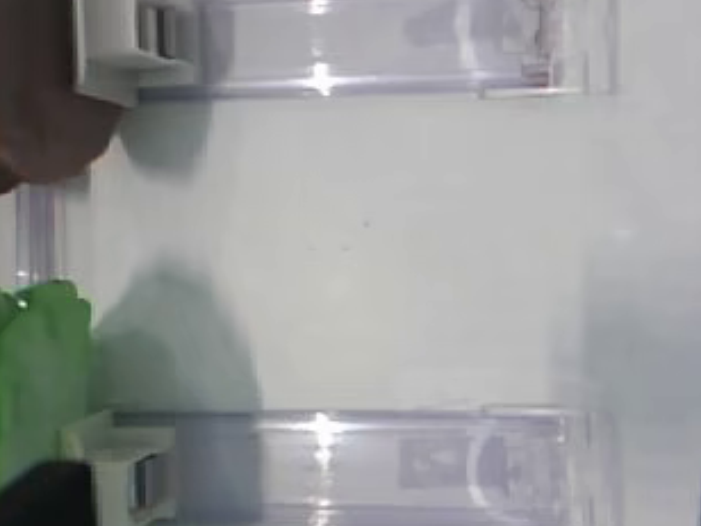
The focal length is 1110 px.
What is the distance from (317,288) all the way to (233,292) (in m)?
0.026

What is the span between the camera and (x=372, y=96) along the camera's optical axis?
32.0 centimetres

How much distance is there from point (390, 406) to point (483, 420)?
0.090 feet

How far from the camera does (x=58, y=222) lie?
34.4cm

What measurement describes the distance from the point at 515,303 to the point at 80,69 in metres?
0.132

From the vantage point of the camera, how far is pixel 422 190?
318 mm

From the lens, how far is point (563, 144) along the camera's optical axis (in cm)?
30.8

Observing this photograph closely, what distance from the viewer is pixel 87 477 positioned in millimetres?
119

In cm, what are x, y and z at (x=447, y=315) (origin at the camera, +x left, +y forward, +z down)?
(-2.8, 31.6, 1.5)

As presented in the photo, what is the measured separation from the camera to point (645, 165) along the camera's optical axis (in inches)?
11.93

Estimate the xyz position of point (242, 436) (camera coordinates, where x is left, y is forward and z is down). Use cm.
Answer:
(3.2, 33.0, 5.1)

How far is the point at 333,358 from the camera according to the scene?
0.324 m

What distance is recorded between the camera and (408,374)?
0.319 meters

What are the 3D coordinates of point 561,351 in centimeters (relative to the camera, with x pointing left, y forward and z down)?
(-5.9, 30.9, 2.5)

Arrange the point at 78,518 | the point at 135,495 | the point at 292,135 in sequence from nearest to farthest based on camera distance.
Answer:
the point at 78,518, the point at 135,495, the point at 292,135

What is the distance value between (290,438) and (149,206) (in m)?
0.081

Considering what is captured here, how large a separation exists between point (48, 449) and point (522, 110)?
0.508ft

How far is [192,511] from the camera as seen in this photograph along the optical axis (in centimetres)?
33.3

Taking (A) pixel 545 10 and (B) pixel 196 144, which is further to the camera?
(B) pixel 196 144

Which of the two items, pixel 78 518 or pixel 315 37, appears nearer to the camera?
pixel 78 518

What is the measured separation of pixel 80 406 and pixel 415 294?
9.7 centimetres

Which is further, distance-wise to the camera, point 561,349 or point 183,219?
point 183,219

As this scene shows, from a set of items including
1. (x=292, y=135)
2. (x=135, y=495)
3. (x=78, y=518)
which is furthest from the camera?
(x=292, y=135)
